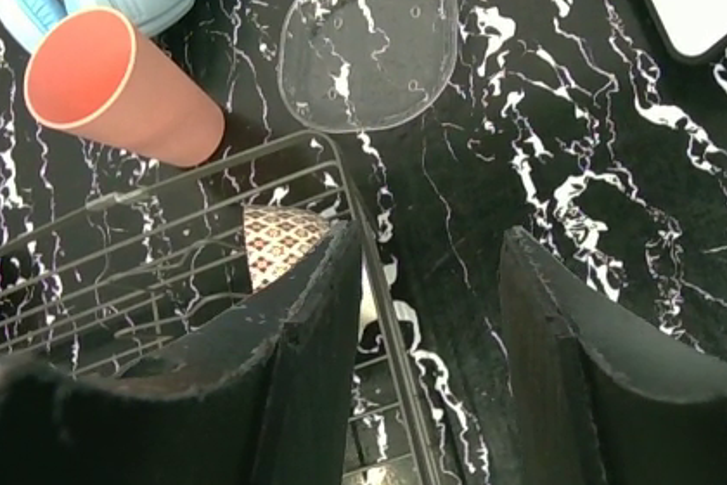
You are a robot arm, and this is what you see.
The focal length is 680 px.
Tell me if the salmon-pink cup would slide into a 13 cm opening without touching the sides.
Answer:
yes
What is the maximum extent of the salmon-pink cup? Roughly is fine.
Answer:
My estimate is 13 cm.
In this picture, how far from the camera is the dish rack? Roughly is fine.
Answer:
That's 53 cm.
